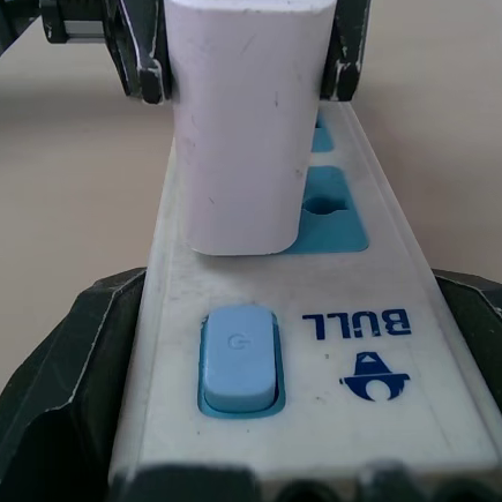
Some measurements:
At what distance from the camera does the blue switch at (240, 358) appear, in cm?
7.0 centimetres

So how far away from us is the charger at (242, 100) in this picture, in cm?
7.1 centimetres

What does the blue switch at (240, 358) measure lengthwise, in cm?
1.7 centimetres

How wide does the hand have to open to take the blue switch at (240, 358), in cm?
1.1 centimetres

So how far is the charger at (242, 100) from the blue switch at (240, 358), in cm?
4.0 centimetres

